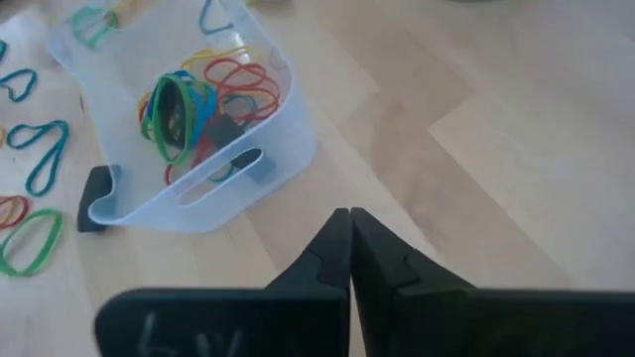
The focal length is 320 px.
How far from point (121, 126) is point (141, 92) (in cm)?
3.9

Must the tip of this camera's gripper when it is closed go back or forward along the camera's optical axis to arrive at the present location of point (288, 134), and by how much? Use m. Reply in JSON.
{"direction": "forward", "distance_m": 0.090}

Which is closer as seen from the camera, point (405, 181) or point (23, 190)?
point (405, 181)

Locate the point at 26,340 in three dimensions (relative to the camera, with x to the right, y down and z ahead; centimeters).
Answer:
(-22.6, 12.7, 25.0)

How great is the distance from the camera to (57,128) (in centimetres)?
33.1

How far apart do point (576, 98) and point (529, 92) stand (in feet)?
0.090

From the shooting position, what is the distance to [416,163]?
0.221 meters

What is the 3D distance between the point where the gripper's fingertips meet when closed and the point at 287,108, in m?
0.087

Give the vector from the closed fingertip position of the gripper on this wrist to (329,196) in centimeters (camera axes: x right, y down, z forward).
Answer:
(-0.1, -0.5, 11.9)

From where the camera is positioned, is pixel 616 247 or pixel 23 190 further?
pixel 23 190

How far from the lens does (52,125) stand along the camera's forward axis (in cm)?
33.4

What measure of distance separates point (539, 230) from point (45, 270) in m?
0.372

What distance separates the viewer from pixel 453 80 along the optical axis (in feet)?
0.772

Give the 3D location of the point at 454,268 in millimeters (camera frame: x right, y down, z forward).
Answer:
(83, 54, 192)

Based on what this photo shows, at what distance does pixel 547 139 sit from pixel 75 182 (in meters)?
0.383

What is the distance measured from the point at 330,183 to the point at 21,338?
10.71 inches

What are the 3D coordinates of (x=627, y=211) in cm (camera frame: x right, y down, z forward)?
(17.5, 1.9, 17.9)

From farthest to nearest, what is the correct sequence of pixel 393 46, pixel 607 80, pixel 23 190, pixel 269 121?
pixel 23 190 > pixel 393 46 > pixel 607 80 > pixel 269 121

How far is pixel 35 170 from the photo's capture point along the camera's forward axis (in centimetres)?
31.4

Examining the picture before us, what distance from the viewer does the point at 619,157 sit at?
0.190m

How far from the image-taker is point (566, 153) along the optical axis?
19.8 cm

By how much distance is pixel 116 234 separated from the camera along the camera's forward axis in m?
0.264

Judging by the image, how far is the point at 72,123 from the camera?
328mm

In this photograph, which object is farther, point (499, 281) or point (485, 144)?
point (485, 144)

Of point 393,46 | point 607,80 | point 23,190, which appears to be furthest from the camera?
point 23,190

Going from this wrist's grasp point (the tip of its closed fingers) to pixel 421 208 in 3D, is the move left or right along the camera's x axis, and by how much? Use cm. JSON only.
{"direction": "right", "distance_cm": 5.8}

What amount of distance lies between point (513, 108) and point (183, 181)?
0.214 m
